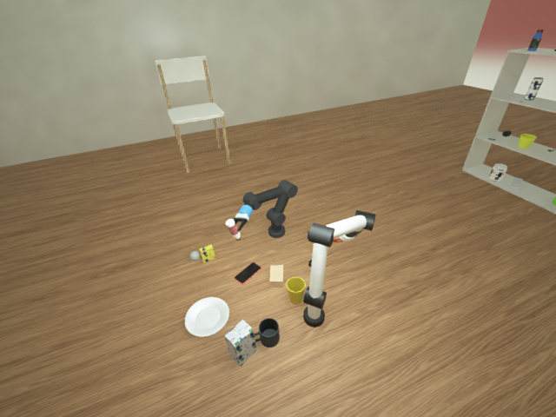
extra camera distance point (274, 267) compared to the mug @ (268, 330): 0.24 m.
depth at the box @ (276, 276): 1.40 m.
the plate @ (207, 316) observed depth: 1.28 m.
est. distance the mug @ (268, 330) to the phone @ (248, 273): 0.35 m.
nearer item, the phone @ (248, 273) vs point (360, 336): Point (360, 336).
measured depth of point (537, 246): 1.56 m.
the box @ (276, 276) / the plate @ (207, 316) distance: 0.38 m.
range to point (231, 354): 1.10 m.
